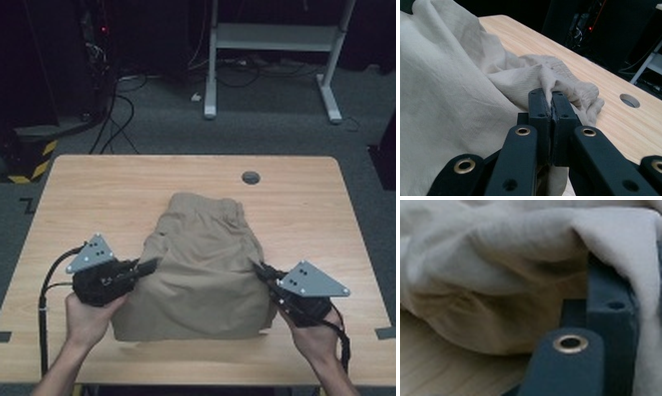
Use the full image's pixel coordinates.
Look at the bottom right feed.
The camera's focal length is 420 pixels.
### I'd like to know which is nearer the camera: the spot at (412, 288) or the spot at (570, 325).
the spot at (570, 325)

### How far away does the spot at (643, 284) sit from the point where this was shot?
8.7 cm

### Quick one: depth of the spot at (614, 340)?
8.0 cm

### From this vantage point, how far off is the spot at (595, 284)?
8.9 cm

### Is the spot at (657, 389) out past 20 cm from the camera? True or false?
false

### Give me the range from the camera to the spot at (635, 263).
8.9 cm

